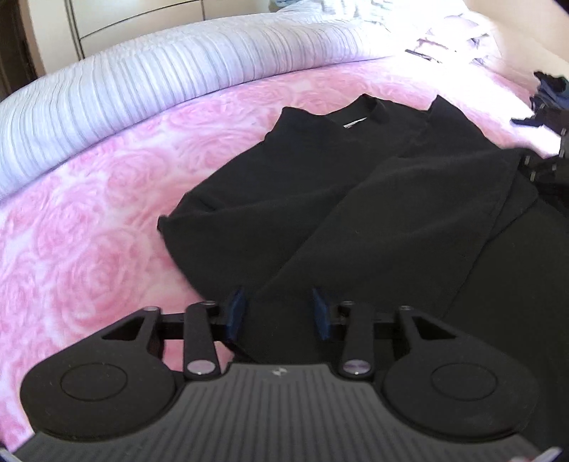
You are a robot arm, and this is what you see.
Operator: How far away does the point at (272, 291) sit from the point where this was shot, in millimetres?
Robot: Approximately 160 mm
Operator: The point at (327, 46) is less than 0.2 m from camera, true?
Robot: No
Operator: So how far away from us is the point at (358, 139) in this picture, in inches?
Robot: Approximately 11.8 in
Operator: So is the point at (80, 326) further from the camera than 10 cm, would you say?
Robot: Yes
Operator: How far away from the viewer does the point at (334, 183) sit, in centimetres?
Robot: Approximately 24.7 cm
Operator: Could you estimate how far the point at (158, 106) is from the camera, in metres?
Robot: Approximately 0.389 m
